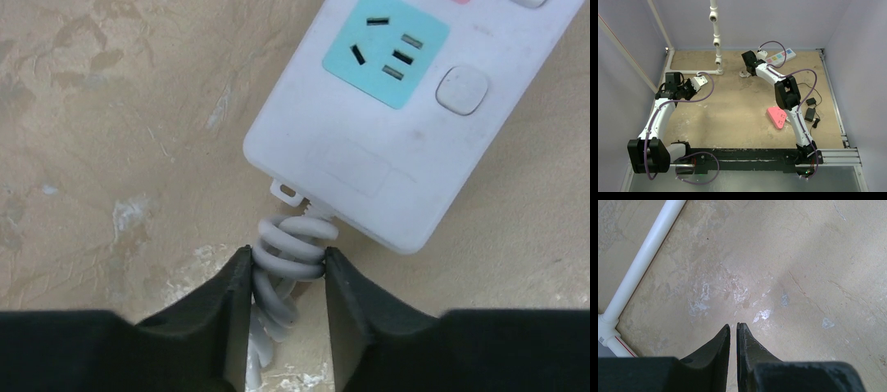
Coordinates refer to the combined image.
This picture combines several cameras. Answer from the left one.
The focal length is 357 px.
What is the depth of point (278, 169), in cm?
13.4
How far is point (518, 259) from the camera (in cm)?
15.0
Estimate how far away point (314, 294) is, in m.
0.164
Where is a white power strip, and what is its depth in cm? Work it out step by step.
Location: (400, 122)
Opposite edges: (313, 22), (493, 138)
Apparent span = sqrt((493 - 313)^2 + (138 - 22)^2) = 214 px
Physical span: about 7.8 cm
Distance from the camera = focal length * physical span / apparent span = 357 * 7.8 / 214 = 13.0 cm
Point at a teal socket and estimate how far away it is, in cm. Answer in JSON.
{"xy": [386, 50], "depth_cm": 12.7}
